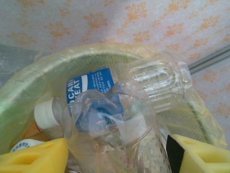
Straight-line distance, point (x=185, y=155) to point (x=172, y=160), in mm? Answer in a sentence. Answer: The 3D distance between point (x=185, y=155) and point (x=172, y=160) comes to 18 mm.
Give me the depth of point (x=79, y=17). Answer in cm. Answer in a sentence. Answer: In this image, the depth of point (x=79, y=17) is roughly 32.5 cm.
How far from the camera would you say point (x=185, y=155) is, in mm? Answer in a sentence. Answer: Point (x=185, y=155) has a depth from the camera of 67 mm.
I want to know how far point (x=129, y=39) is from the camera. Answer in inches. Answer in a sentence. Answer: Relative to the camera, point (x=129, y=39) sits at a depth of 16.7 in.
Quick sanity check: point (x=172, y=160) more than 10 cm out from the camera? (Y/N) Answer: N
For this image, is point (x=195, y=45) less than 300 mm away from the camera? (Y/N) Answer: N
